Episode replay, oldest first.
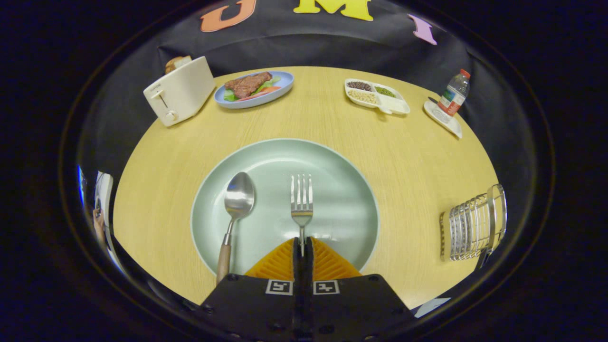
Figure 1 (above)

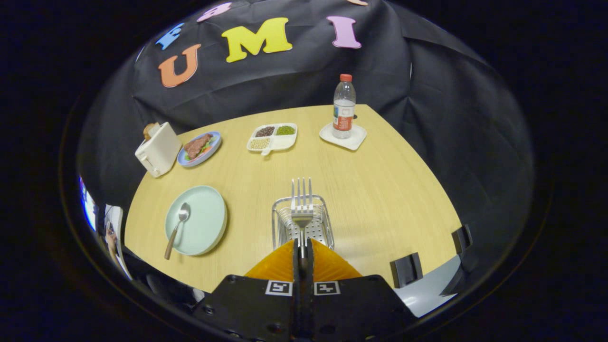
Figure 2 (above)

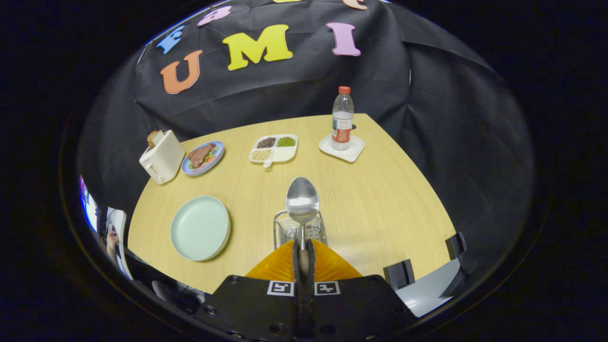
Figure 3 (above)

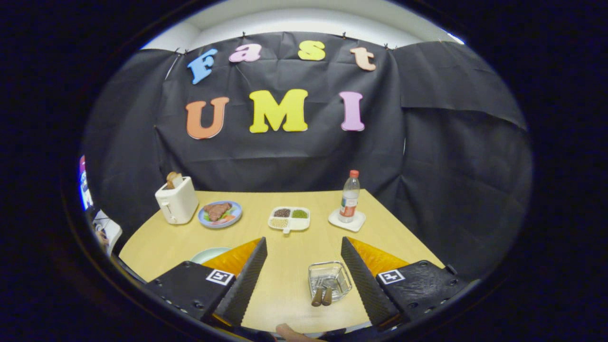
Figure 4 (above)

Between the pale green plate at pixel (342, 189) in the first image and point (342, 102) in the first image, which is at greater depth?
Point (342, 102) in the first image.
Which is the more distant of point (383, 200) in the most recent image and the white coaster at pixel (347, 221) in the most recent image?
Point (383, 200) in the most recent image.
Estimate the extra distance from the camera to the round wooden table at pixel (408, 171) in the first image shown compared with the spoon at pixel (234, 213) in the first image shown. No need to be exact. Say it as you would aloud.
Five centimetres.
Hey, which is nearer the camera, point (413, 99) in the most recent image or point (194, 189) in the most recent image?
Point (413, 99) in the most recent image.
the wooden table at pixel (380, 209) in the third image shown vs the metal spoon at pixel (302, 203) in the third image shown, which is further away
The wooden table.
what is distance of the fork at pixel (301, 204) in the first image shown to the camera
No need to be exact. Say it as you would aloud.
Seventeen centimetres.
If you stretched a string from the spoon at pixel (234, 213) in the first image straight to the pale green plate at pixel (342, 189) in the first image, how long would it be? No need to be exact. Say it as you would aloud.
Thirteen centimetres.
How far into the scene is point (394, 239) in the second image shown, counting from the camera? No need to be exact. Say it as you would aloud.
Twenty-three centimetres.
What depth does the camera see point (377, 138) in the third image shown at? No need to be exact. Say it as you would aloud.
Fifty-two centimetres.
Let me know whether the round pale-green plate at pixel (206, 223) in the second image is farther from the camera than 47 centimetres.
Nope.
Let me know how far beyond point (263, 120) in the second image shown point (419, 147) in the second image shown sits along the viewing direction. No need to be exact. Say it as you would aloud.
Fourteen centimetres.
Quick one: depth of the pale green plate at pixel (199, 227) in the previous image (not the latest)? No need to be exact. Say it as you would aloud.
Thirty centimetres.
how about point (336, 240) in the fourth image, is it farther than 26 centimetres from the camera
Yep.
